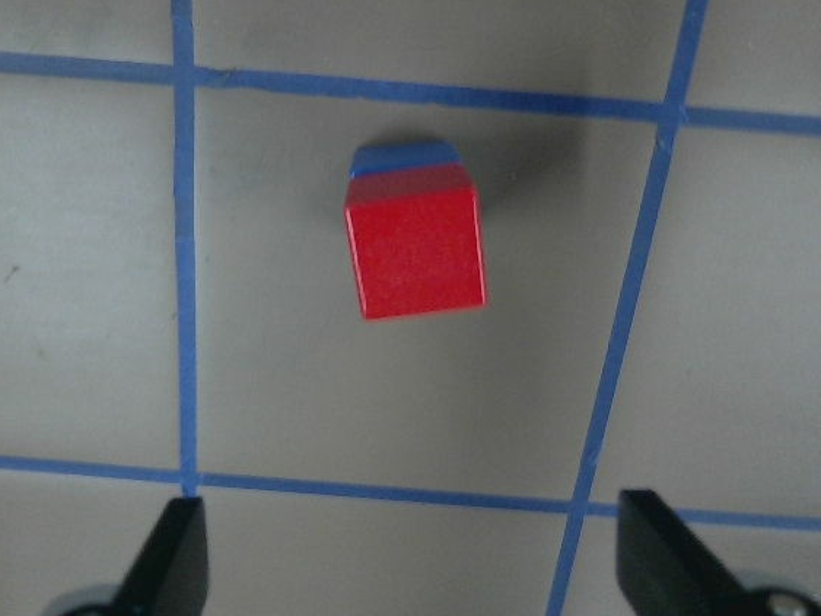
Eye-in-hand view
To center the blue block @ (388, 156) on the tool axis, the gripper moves 0.2 cm to the right and 9.5 cm up.
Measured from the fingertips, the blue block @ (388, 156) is 18.9 cm away.
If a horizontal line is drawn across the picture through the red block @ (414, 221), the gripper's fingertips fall below it.
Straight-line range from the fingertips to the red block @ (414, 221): 12.3 cm.
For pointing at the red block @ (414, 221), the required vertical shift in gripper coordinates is up.
